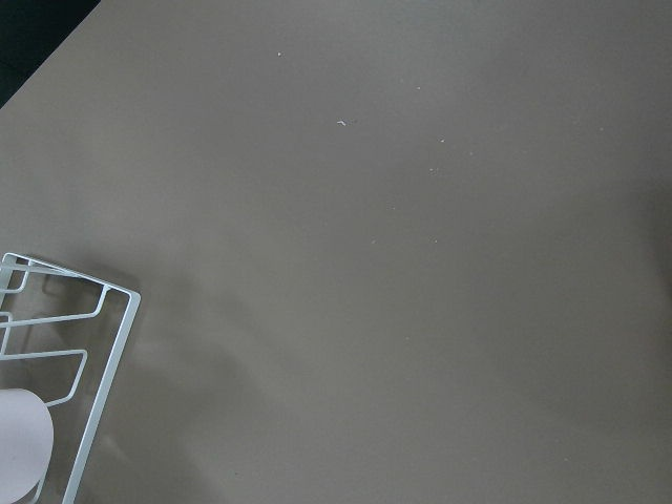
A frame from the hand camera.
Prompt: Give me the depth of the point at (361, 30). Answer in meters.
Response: 0.417

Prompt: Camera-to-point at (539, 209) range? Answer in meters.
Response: 0.375

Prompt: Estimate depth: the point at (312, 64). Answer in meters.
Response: 0.421

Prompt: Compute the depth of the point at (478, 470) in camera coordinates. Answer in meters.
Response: 0.357

